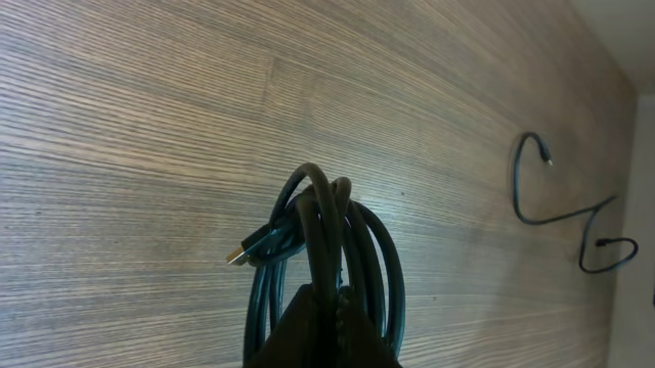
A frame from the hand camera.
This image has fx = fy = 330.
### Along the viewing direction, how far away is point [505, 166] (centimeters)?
Close to 44 cm.

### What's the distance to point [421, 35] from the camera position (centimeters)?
The depth is 33 cm.

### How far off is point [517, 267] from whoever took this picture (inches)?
It's about 19 in away.

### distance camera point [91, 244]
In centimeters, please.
Looks like 18 cm.

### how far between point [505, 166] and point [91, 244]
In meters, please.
0.46 m

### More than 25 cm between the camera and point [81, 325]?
no

